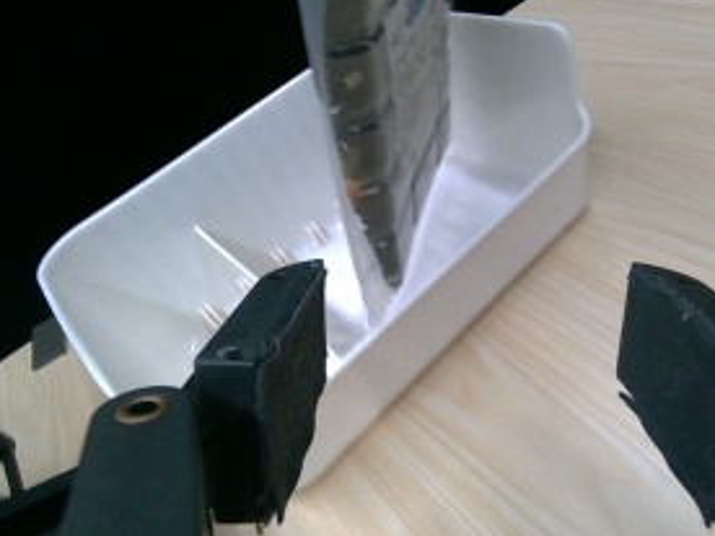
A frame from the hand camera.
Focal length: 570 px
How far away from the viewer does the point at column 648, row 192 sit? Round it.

I'd estimate 0.27 metres.

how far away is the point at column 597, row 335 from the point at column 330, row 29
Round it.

I get 0.16 metres.

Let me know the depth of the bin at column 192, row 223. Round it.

Somewhere near 0.30 metres.

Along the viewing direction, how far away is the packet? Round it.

About 0.19 metres.

